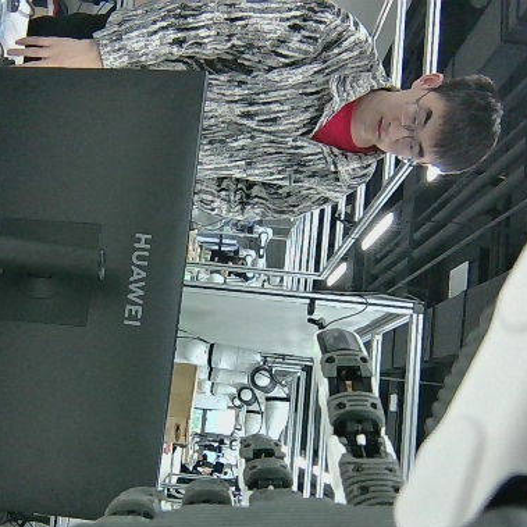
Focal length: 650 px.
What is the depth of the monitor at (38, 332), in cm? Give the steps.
Real size ~ 52.4 cm
Edge pixels: (16, 511), (72, 69)
Size in pixels = sqrt((72 - 16)**2 + (511 - 69)**2) = 446 px
Depth = focal length * real size / size in pixels = 650 * 52.4 / 446 = 76.4 cm
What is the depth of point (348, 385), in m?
0.236
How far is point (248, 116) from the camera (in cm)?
159.2
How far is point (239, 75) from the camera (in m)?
1.537
